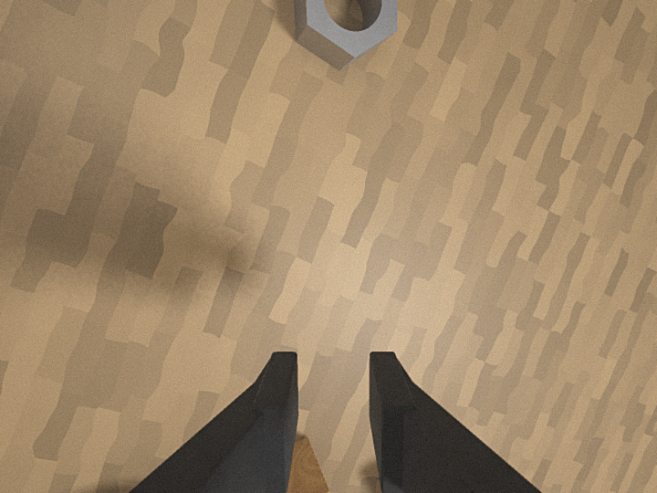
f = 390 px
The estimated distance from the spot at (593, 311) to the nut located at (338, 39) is twenty-three centimetres.
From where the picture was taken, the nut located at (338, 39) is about sixteen centimetres away.
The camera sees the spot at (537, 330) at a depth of twenty-four centimetres.
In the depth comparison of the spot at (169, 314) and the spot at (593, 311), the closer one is the spot at (169, 314).
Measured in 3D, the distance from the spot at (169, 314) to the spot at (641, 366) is thirty-one centimetres.
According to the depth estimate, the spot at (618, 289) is twenty-five centimetres from the camera.
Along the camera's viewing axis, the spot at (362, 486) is twenty-two centimetres out.
